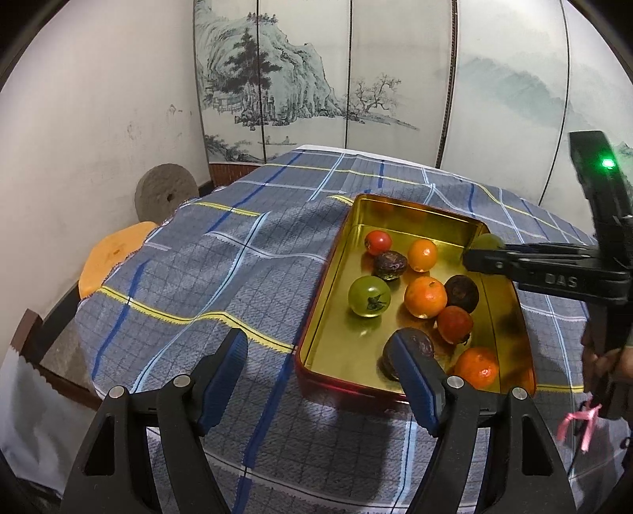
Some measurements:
Is the painted folding screen @ (316, 79) farther from the camera than the spot at pixel (188, 84)? Yes or no? No
At what distance from the camera does the orange stool @ (110, 257) appear? (Unit: meters) Depth: 0.521 meters.
So how far away from us is the blue-grey plaid cloth @ (222, 269) in this picture? (Unit: meters) Its depth is about 0.255 meters.
Which is closer to where the photo was taken from, the spot at pixel (218, 305) or the stone wheel @ (166, 192)? the spot at pixel (218, 305)
Where along the depth axis is the red tomato @ (377, 242), counting from the camera? (Unit: meters) I'd say 0.258 meters.
Need depth of the green tomato @ (368, 295) from the camera. (Unit: meters) Depth: 0.195 meters.
What's the depth to the spot at pixel (263, 348)? (Unit: meters) Approximately 0.188 meters.
How far off is the spot at pixel (204, 310) from whoever took this picture? (Unit: meters) It's 0.209 meters away.
